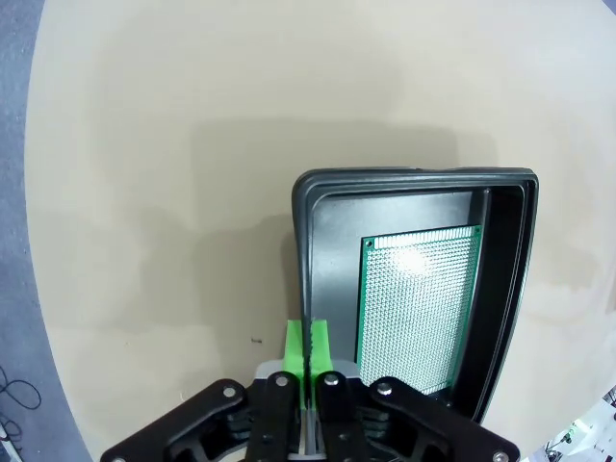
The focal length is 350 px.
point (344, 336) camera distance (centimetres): 16.3
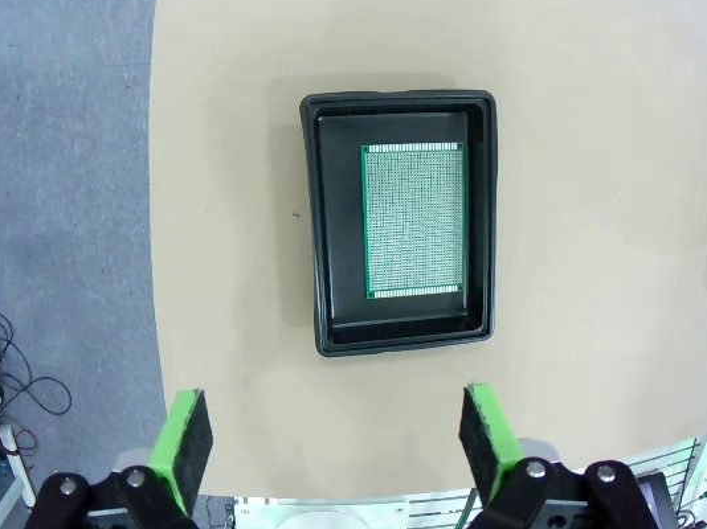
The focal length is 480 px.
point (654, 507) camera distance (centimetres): 62.2
